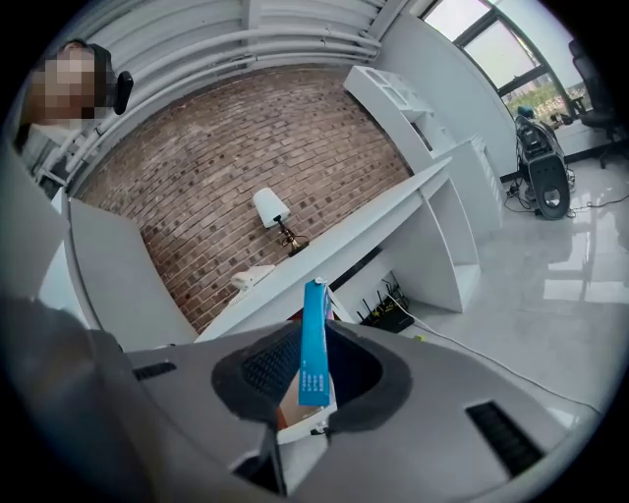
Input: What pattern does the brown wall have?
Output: It has a brick pattern with rows of brown bricks and light lines between them.
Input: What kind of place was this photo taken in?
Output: An indoor room with white furniture
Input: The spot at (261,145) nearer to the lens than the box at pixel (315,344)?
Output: no
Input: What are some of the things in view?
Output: A lamp, a blue box, white shelves, a black router, a white cable, an office chair and windows
